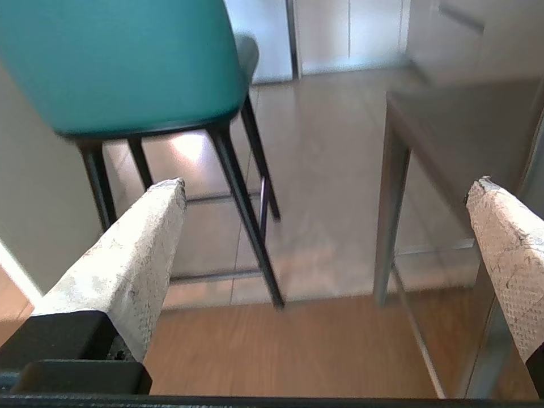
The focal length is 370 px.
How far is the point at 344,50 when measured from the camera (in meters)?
2.347

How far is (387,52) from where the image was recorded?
2.339m

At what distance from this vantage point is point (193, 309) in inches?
40.24

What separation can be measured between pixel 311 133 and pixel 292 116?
0.240 meters

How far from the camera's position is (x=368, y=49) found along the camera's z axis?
2.332 m

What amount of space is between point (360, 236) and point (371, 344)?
38.3 centimetres

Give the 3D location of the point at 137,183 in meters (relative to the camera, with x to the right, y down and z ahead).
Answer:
(-0.568, -0.087, 1.610)

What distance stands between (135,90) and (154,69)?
2.05 inches

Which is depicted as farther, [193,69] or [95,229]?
[95,229]

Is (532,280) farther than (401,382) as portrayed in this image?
No

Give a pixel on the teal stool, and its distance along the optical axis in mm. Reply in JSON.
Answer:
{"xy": [117, 63], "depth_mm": 569}

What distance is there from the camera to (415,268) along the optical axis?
103.5 centimetres

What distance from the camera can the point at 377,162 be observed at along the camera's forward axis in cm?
150.7

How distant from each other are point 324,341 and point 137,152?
730mm

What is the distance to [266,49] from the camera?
2.283m

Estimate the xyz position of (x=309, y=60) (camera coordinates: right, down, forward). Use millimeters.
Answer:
(247, -934, 2397)

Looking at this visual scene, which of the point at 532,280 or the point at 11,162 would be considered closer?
the point at 532,280

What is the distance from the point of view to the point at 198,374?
86.4cm
